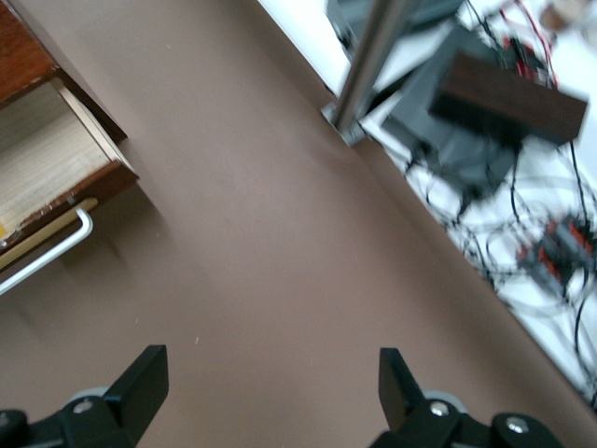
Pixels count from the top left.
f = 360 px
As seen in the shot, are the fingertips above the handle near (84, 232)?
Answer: No.
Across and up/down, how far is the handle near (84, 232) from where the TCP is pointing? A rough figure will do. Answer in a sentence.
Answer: It needs 264 mm left and 16 mm up.
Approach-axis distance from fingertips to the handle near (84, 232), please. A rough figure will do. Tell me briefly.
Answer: Estimated 302 mm.
